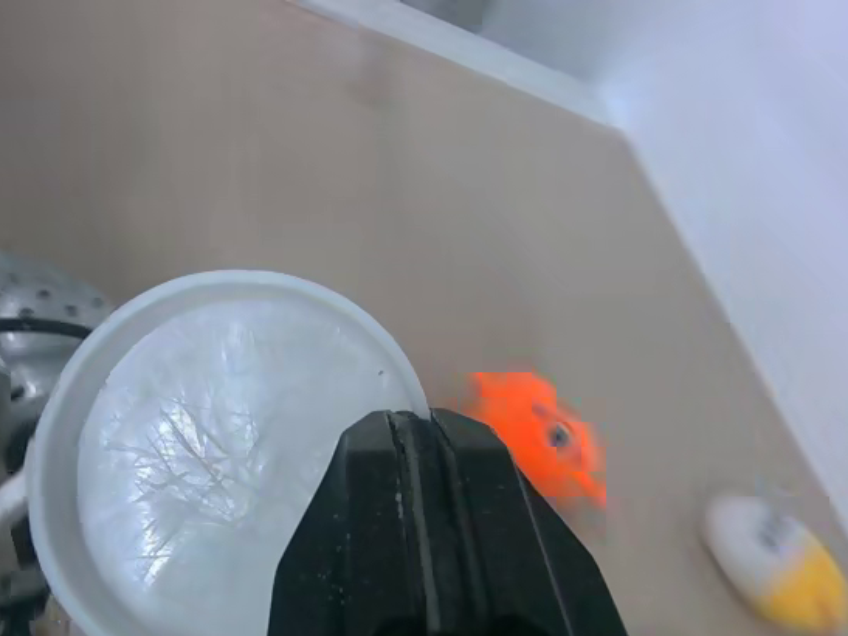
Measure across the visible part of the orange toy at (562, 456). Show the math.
Physical span ≈ 11.7 cm
Endpoints: (485, 372), (604, 503)
Span in pixels = sqrt((604 - 485)^2 + (503 - 372)^2) = 177 px
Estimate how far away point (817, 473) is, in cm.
52.3
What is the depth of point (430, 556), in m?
0.06
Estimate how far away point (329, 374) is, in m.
0.11
